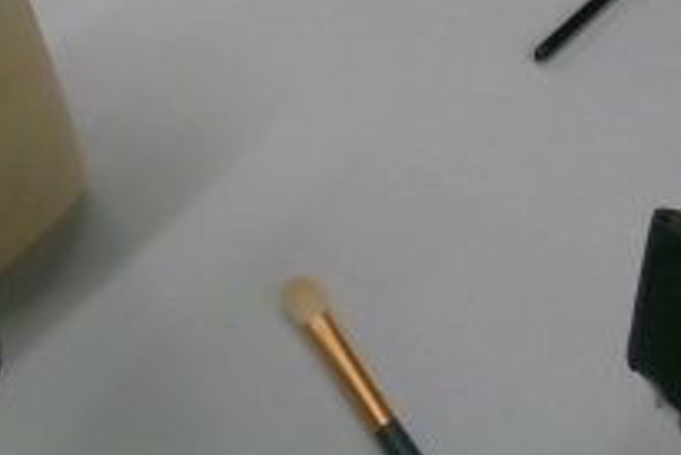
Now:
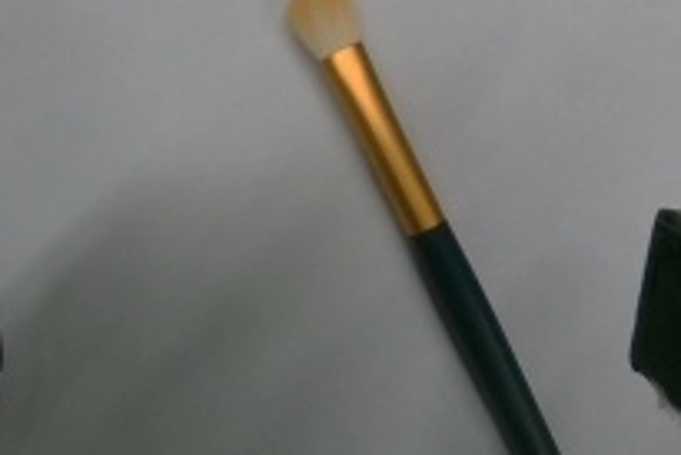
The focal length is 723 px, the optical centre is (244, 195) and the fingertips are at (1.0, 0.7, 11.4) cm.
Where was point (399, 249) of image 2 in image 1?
[365, 440]
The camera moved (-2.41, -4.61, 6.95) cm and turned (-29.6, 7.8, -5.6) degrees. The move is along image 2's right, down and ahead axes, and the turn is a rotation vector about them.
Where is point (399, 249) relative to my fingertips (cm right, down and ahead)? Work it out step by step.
Same point in image 1: (365, 440)
Lens distortion: small
Without the rotation = (365, 440) rotated by (29.6, -7.8, 5.6) degrees = (256, 61)
Disparity in y = 61 − 249 = -188 px
Pixels from centre = 61 − 195 = -134 px
Depth = (focal length × move down − pixels from centre × move ahead) ÷ disparity = (723 × (-4.61) − (-134) × 6.95) ÷ (-188) = (-3333.03 − (-931.3)) ÷ (-188) = -2401.73 ÷ (-188) = 12.8 cm
Right of the camera = (x − centre x) × depth ÷ focal length = (399 − 244) × 12.8 ÷ 723 = 2.7 cm
Down from the camera = (y − centre y) × depth ÷ focal length = (249 − 195) × 12.8 ÷ 723 = 1.0 cm
From the fingertips = (right, down, depth) − fingertips = (2.7, 1.0, 12.8) − (1.0, 0.7, 11.4) = (1.7, 0.3, 1.4) cm
Between the fingers? maybe
